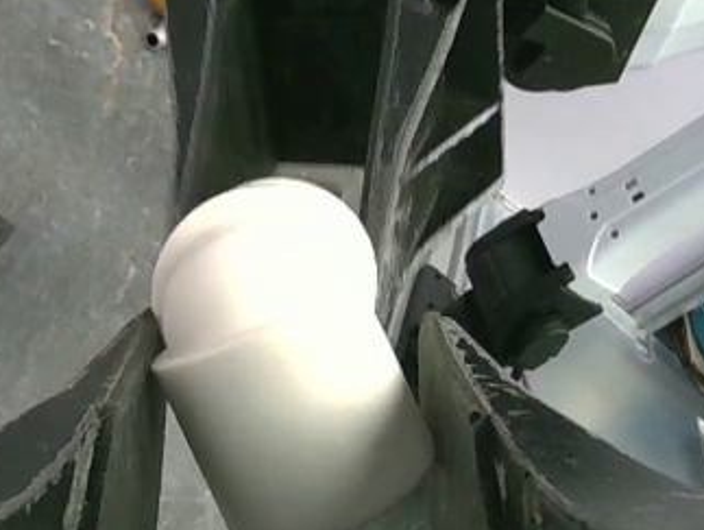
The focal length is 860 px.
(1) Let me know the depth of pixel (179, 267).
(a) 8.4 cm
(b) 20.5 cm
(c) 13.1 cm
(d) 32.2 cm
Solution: c
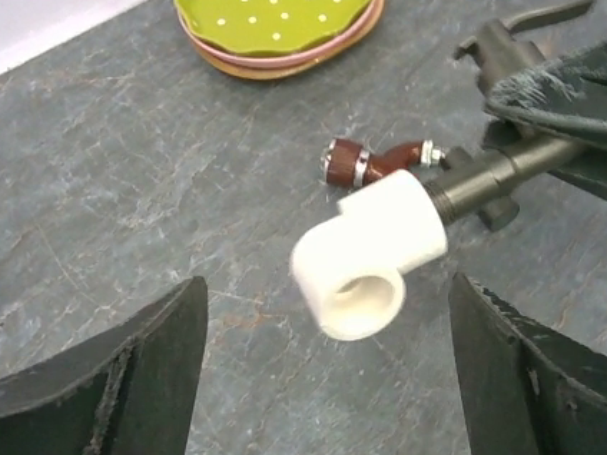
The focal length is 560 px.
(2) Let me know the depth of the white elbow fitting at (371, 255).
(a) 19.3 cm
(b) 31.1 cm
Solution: a
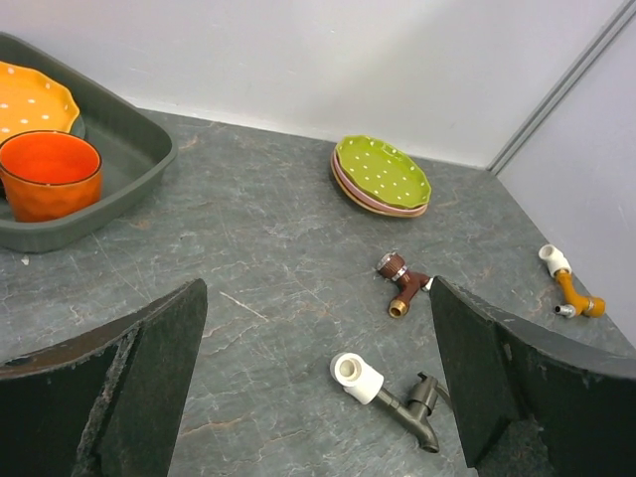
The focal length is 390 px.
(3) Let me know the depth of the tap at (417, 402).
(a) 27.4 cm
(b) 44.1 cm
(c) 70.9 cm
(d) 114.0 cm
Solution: b
